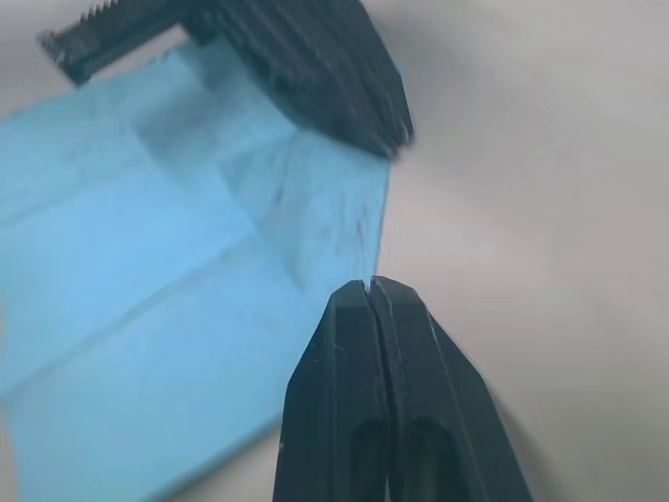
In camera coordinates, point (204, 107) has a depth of 14 cm.
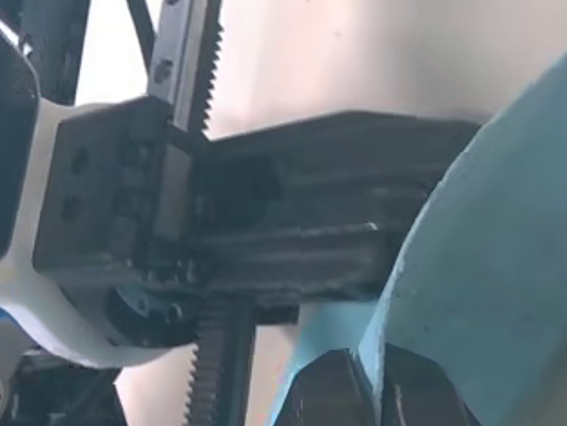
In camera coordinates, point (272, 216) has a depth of 14 cm.
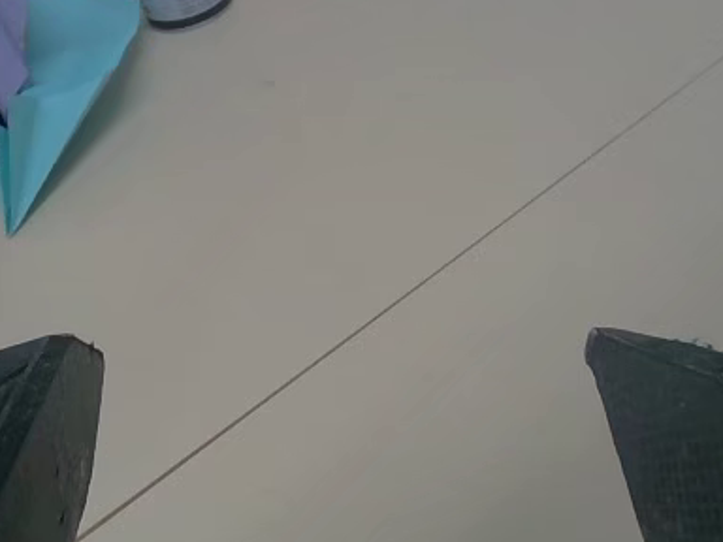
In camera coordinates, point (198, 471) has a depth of 26 cm.
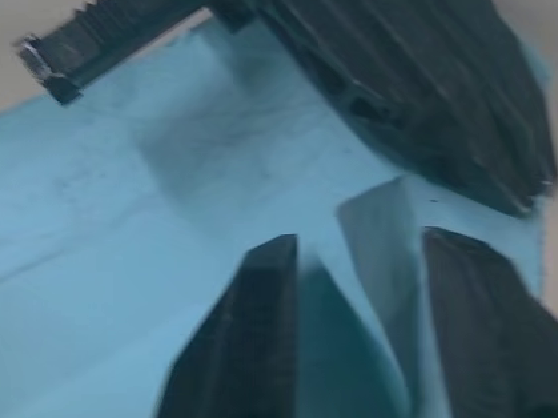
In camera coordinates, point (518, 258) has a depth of 10 cm.
